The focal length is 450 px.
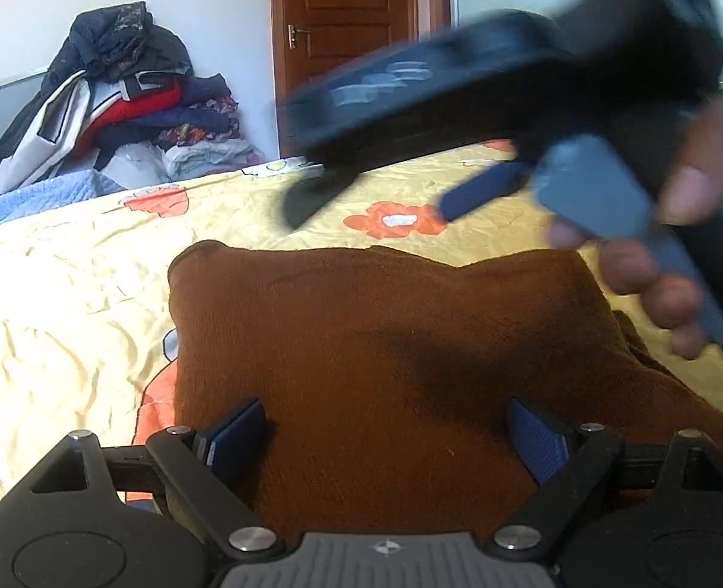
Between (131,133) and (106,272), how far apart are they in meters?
1.680

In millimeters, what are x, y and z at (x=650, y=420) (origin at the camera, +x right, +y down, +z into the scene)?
(102, 45, 132)

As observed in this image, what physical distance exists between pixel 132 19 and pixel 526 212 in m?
2.119

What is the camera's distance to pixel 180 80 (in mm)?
1732

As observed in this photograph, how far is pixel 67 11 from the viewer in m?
1.607

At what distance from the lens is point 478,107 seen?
0.118m

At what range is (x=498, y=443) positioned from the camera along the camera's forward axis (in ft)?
0.437

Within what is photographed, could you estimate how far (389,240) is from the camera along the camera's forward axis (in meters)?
0.374

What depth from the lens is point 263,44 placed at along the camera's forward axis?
2.150 meters

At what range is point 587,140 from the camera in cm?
12.5

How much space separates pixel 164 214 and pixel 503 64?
477 millimetres

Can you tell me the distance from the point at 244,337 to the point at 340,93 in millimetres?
111

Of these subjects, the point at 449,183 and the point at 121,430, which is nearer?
the point at 121,430

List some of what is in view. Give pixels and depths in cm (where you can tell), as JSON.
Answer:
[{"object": "brown garment", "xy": [393, 355]}, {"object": "yellow flowered bedspread", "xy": [43, 319], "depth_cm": 28.5}, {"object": "wooden door", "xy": [344, 11], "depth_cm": 222.4}]

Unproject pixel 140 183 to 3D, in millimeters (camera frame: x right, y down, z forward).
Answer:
(-929, -463, 1694)

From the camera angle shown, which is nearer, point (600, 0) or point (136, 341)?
point (600, 0)

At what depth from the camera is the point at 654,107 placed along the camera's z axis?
110mm

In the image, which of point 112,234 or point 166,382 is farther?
point 112,234
